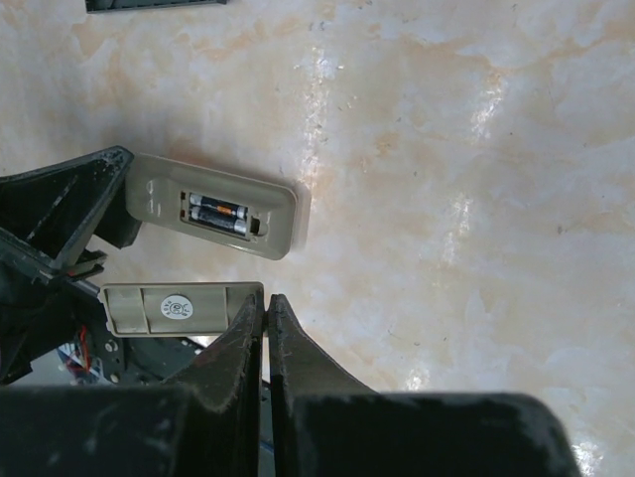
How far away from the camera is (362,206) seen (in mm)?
261

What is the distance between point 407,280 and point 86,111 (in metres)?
0.303

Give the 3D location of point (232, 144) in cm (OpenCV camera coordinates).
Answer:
(-5.9, -6.5, 29.3)

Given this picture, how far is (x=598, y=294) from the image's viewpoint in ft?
0.711

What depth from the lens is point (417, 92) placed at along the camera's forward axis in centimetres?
22.6

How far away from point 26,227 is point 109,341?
8.83 inches

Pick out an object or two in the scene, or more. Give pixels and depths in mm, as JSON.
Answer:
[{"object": "grey battery cover", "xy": [181, 309], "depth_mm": 147}]

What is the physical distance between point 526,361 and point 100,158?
0.271 m

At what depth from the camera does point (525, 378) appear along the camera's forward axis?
0.246 m

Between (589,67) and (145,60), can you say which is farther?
(145,60)

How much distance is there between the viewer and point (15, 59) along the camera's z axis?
38.4 centimetres

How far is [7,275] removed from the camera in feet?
0.876

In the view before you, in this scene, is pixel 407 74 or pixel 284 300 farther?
pixel 407 74

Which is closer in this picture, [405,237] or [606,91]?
[606,91]

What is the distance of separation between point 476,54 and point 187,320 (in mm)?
177

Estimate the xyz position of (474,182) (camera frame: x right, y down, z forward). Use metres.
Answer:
(0.080, -0.029, 0.227)

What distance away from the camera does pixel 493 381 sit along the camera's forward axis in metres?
0.256

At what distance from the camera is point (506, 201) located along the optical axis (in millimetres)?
223
